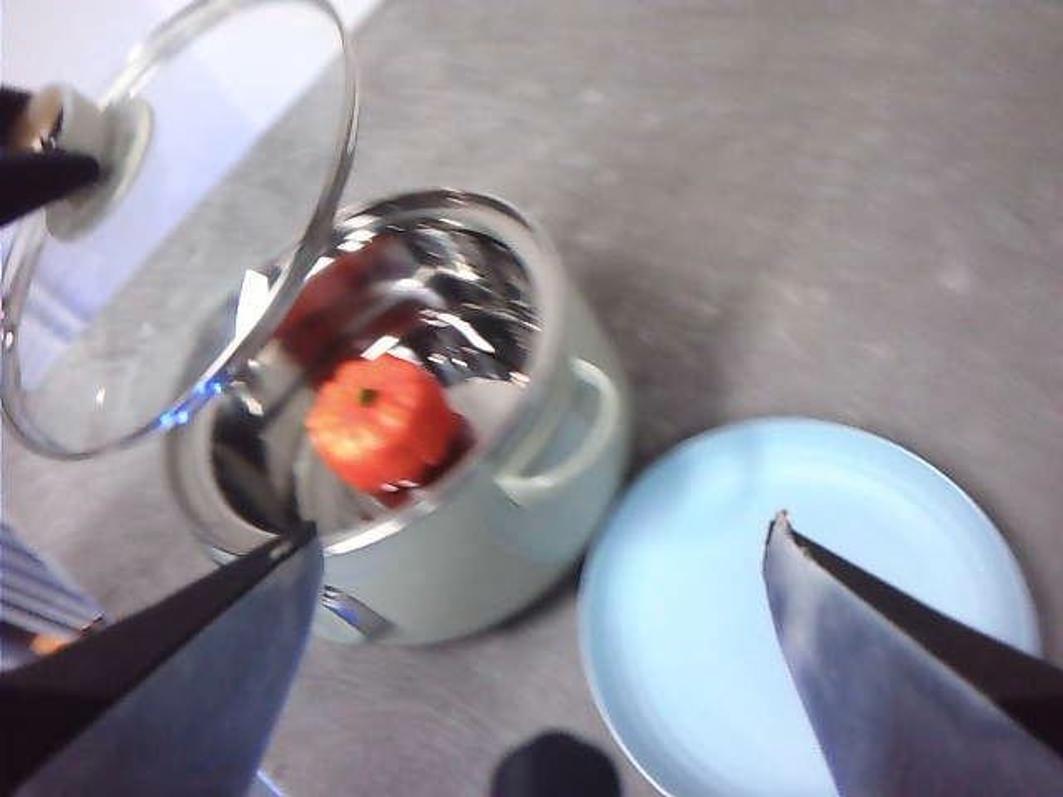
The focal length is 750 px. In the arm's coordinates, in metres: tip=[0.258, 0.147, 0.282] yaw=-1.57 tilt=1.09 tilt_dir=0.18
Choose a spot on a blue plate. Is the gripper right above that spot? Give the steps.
Blue plate: at (695, 696)
Where the gripper would land: below the picture
Error right in the picture ≈ -0.009 m
Error up in the picture ≈ 0.057 m
Picture right, in the arm's axes = (cos(yaw), sin(yaw)) = (cos(-1.57), sin(-1.57)) = (0.001, -1.000)
Picture up, in the arm's axes = (-sin(yaw), cos(yaw)) = (1.000, 0.001)
Move = error right × picture right + error up × picture up = -0.009 × (0.001, -1.000) + 0.057 × (1.000, 0.001) = (0.057, 0.009) m
New position = tip + move = (0.258, 0.147) + (0.057, 0.009) = (0.315, 0.156) m
Length of the move = √(0.057² + 0.009²) = 0.058 m
Lined up (within 0.02 m)? 0.058 ≥ 0.02, so no
